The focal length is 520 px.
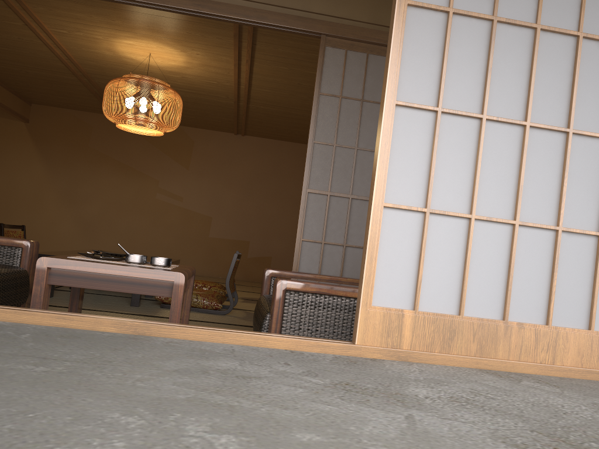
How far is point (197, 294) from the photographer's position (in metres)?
4.52

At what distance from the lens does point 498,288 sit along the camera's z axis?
130 inches

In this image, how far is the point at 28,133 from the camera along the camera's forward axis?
852cm

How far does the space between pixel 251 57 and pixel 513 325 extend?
4.38m

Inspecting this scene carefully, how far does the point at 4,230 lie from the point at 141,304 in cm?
187

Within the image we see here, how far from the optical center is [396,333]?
1.42 m

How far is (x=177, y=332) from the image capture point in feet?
4.40

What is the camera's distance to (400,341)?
142cm

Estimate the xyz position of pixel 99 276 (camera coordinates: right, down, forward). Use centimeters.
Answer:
(-75, 16, 195)

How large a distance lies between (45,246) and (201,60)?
190 inches

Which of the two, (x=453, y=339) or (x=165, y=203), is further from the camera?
(x=165, y=203)

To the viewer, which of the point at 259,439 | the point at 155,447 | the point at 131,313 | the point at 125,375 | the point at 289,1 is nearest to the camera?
the point at 155,447

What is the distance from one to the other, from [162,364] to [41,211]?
8.49 meters

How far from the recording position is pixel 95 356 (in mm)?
1049

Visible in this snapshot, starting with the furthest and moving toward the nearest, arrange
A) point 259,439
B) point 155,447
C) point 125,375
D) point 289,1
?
point 289,1 → point 125,375 → point 259,439 → point 155,447

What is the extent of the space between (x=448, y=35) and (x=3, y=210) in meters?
8.74

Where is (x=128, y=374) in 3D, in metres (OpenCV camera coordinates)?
(-0.31, 0.26, 0.95)

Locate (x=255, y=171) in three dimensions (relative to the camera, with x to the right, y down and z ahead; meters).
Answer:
(-0.76, -1.11, 8.97)

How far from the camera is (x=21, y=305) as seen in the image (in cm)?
248

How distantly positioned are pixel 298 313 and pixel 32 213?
796 centimetres

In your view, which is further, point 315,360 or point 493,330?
point 493,330

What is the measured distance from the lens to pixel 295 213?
356 inches

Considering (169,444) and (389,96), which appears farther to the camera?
(389,96)
